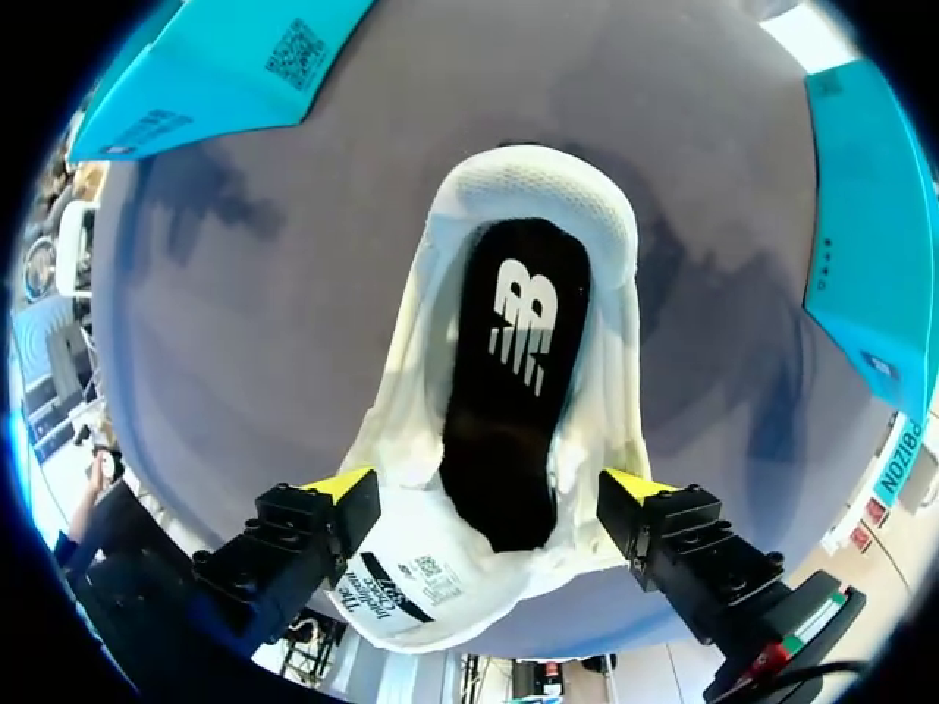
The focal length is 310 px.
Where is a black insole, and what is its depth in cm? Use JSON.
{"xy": [525, 285], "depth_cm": 13.1}
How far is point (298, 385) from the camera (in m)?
0.192
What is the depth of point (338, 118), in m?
0.134
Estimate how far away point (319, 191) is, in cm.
15.0
